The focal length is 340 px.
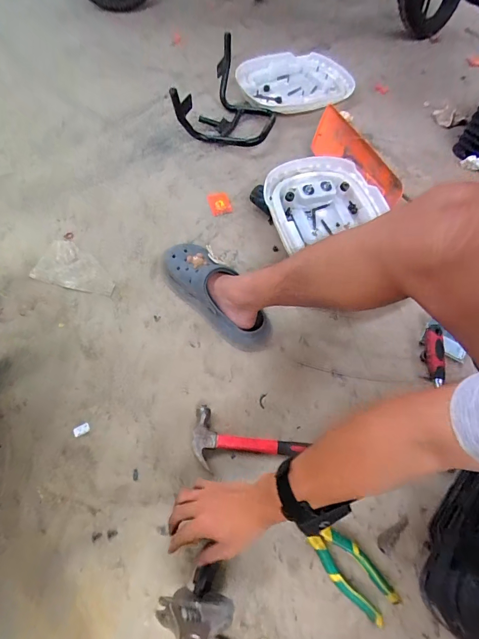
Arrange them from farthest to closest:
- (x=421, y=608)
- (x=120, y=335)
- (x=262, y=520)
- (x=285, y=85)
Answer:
(x=285, y=85)
(x=120, y=335)
(x=421, y=608)
(x=262, y=520)

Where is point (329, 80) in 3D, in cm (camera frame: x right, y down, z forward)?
(28.2, -74.4, 107.7)

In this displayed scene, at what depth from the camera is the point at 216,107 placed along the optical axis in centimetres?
102.7

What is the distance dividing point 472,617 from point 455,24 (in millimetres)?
1945

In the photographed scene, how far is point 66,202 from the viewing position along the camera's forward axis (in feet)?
2.67

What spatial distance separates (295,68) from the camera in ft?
3.65

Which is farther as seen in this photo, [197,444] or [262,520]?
[197,444]

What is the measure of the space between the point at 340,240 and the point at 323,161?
46.3 centimetres

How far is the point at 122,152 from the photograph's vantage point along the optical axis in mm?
889

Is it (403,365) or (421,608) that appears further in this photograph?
(403,365)

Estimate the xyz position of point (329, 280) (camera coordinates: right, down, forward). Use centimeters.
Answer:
(11.8, -5.1, 45.3)

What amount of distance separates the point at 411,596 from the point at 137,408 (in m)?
0.50

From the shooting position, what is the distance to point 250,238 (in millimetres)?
818

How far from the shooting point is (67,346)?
25.38 inches

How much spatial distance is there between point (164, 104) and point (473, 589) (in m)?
1.24

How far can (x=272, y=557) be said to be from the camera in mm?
505

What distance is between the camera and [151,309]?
689 millimetres

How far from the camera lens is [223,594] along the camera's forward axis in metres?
0.48

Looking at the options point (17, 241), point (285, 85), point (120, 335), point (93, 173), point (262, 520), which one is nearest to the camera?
point (262, 520)

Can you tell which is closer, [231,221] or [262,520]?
[262,520]

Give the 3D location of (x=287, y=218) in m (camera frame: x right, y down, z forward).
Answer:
(0.107, -0.225, 0.767)

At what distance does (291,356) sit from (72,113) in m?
0.93

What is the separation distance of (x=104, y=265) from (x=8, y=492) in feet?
1.43
